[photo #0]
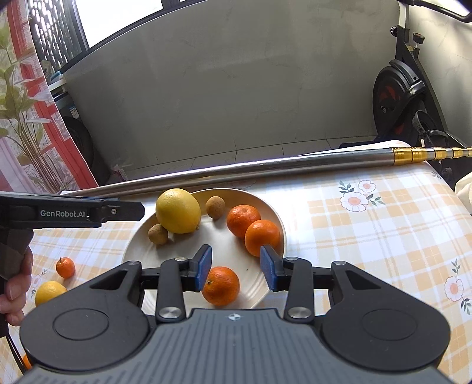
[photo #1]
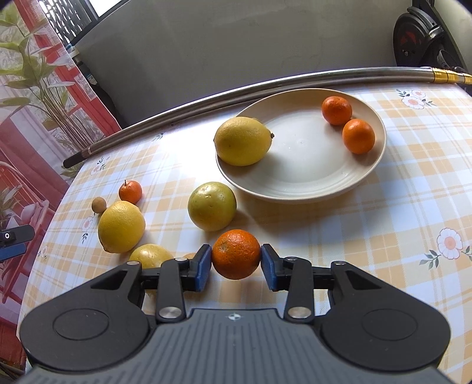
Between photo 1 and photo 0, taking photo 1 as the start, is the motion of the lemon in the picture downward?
Yes.
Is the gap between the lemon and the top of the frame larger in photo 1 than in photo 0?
No.
